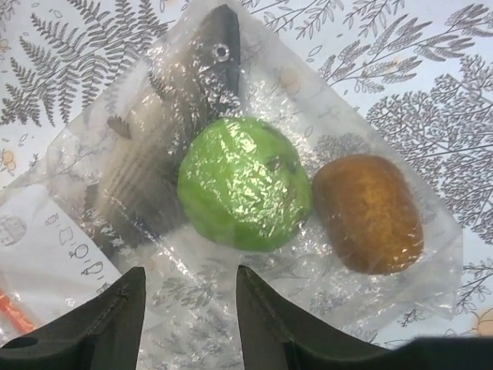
The round light green toy fruit width (centimeters)? Answer: 7.0 cm
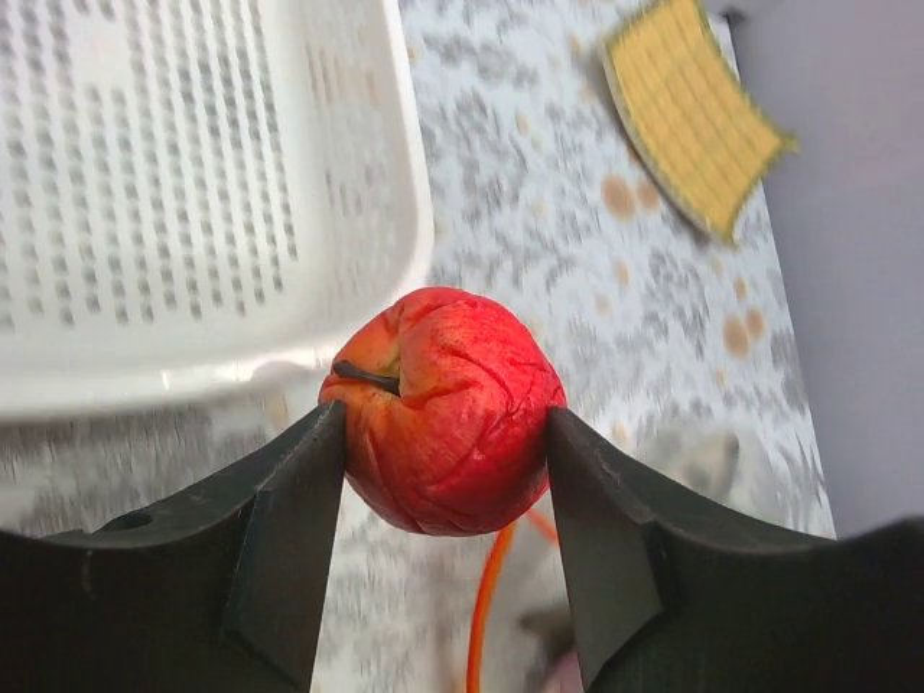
The red fruit width (centimeters)? Answer: 5.8 cm
